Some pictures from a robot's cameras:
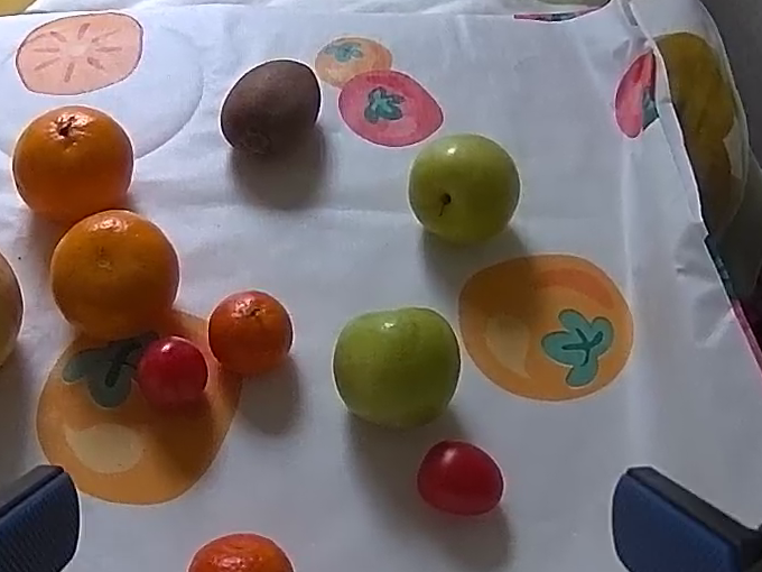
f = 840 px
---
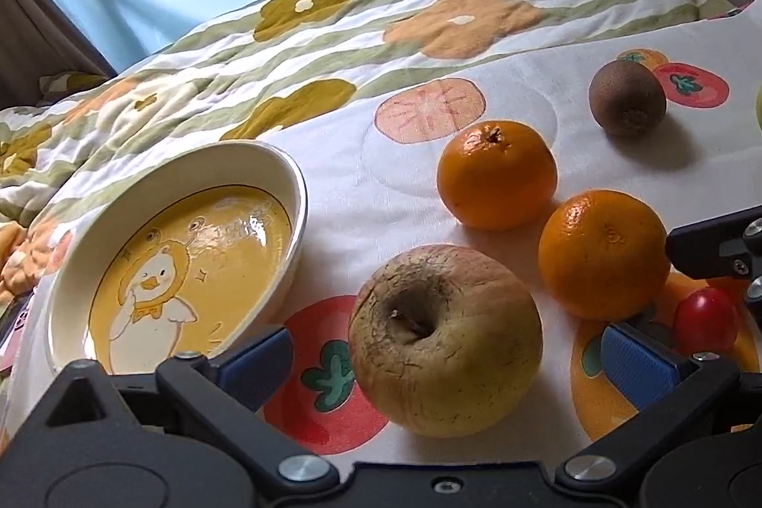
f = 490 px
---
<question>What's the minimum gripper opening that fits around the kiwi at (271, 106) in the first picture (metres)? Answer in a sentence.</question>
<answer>It measures about 0.050 m.</answer>
